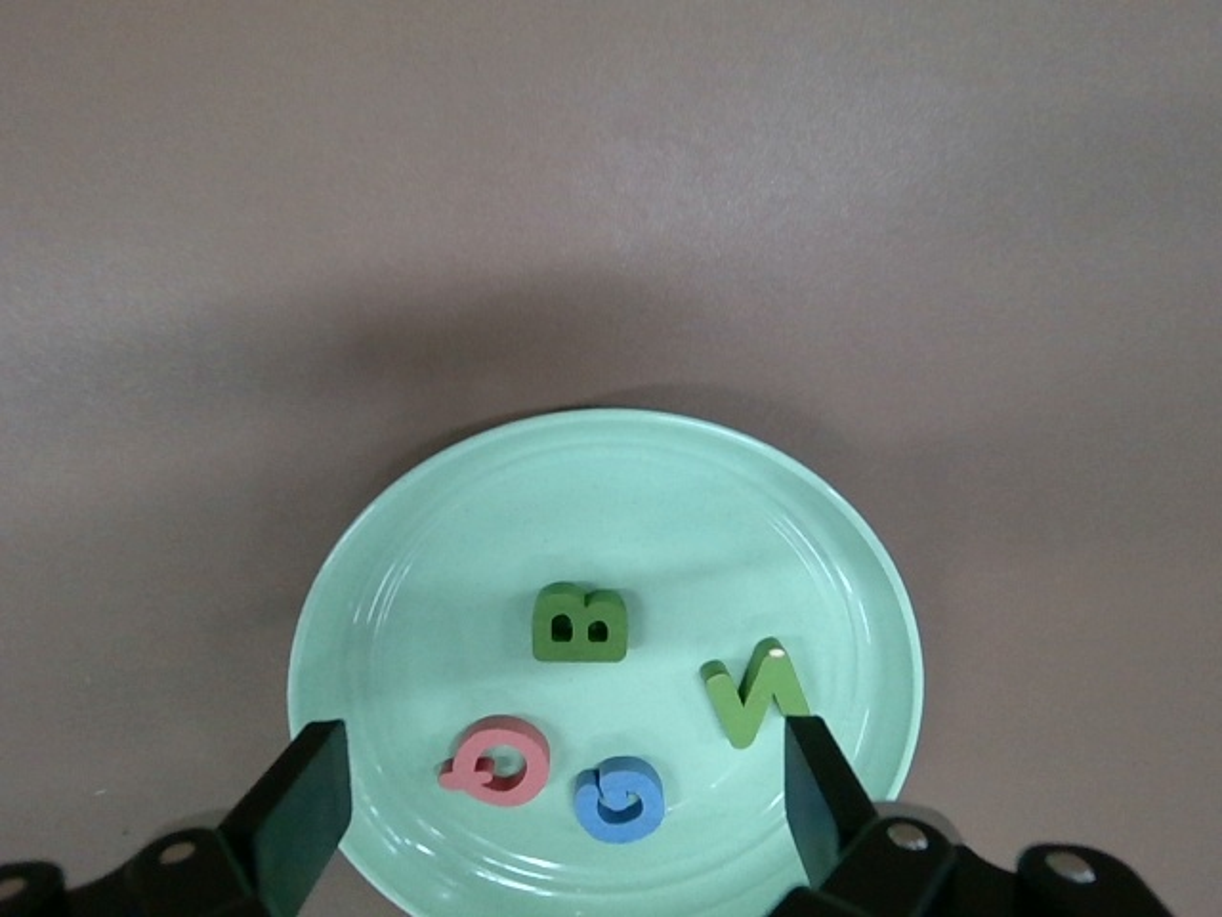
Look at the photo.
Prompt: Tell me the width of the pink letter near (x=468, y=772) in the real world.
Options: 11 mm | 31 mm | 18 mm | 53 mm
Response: 31 mm

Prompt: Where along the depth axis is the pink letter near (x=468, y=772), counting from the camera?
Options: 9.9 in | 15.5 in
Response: 9.9 in

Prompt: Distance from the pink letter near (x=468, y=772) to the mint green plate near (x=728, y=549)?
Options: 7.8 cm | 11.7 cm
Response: 11.7 cm

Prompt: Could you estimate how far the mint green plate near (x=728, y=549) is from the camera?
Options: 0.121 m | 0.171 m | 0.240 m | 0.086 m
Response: 0.240 m

